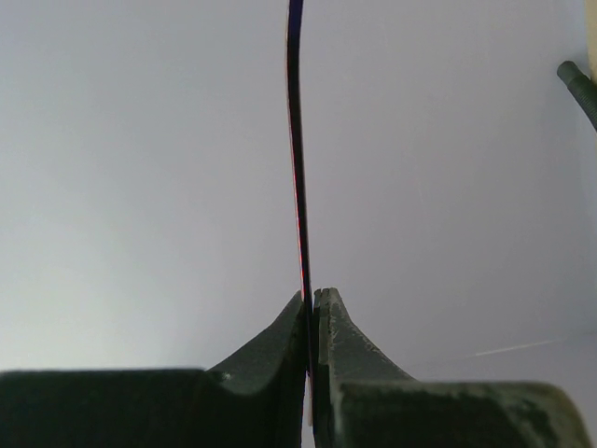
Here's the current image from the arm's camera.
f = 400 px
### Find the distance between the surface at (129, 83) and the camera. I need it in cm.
57.3cm

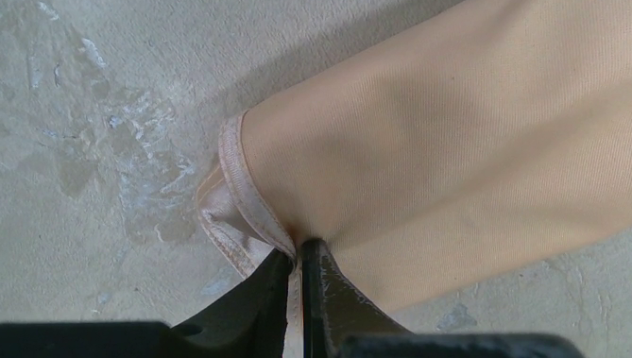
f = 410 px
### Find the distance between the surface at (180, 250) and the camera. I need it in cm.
15.1cm

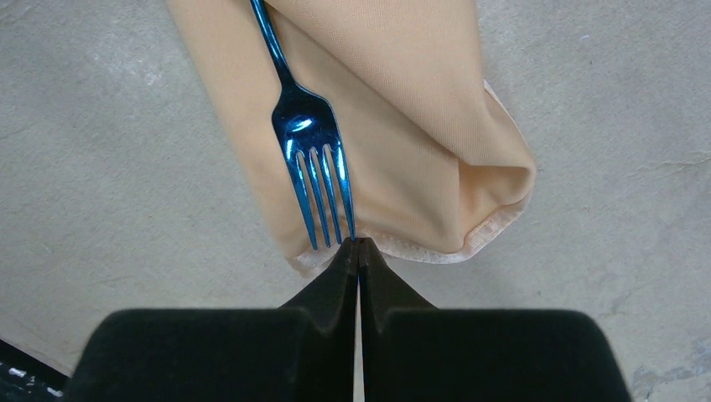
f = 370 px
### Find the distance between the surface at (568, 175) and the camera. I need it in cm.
16.5cm

